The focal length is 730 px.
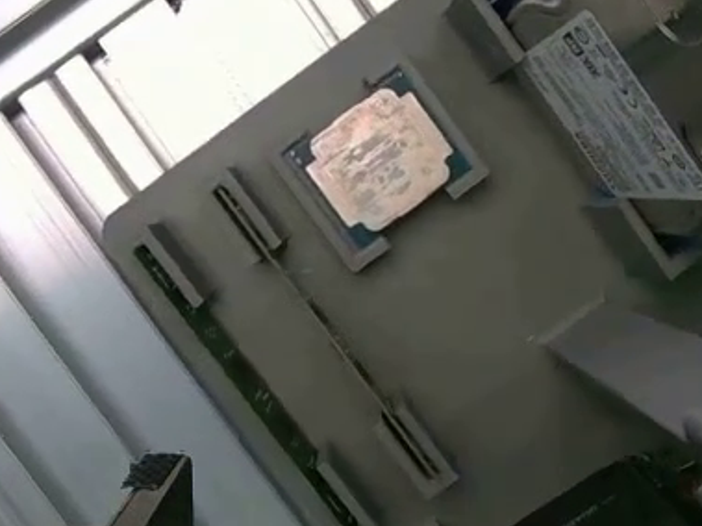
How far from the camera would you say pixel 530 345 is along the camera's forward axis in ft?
0.95

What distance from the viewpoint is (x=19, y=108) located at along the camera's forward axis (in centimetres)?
29.3

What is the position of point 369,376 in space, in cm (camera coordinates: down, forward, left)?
(4.4, 28.7, -0.7)

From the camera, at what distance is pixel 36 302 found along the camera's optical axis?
300mm

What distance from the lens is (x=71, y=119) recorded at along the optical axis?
29.2cm

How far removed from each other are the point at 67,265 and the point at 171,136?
0.07 m

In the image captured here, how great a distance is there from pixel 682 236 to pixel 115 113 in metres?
0.22

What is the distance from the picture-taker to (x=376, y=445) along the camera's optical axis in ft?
0.96

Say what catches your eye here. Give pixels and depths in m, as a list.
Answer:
- hard drive (689,100): 0.170 m

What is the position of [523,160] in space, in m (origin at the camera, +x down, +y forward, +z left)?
(-0.040, 0.282, -0.067)

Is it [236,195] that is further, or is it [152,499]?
[236,195]

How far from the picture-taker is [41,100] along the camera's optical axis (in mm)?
291

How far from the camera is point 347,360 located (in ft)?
0.89

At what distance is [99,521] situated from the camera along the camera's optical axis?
30.6cm

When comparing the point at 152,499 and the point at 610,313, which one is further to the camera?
the point at 610,313

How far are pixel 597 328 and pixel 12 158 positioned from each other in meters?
0.24

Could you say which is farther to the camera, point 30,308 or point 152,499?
point 30,308

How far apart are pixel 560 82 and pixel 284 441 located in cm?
16.0
